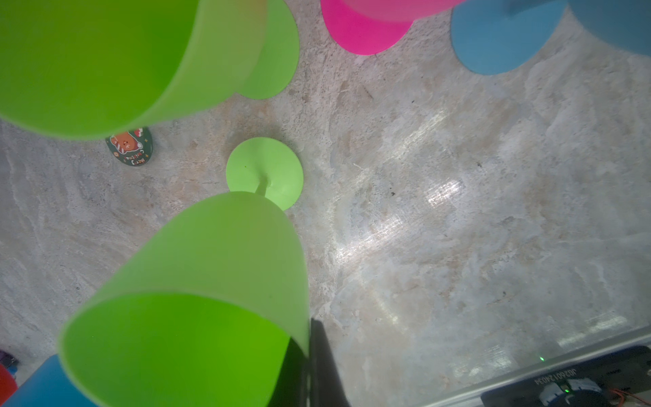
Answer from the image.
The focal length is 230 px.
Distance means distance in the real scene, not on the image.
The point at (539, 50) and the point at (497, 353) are 33.2 cm apart.
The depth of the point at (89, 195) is 26.6 cm.
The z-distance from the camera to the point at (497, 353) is 30.2 cm.
